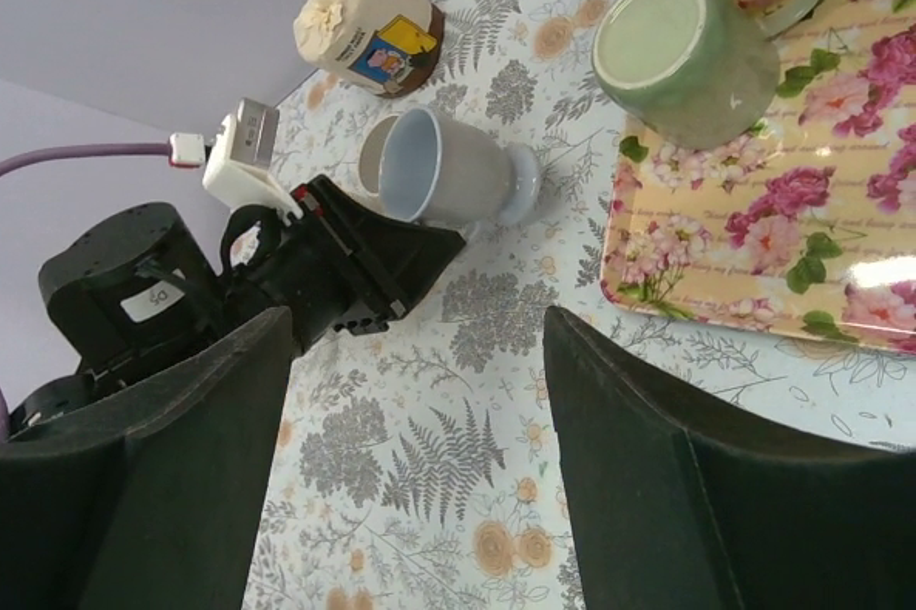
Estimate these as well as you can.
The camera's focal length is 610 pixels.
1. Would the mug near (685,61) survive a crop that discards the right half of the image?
no
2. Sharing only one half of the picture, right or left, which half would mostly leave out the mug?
left
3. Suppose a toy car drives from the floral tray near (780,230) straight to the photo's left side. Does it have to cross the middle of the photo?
yes
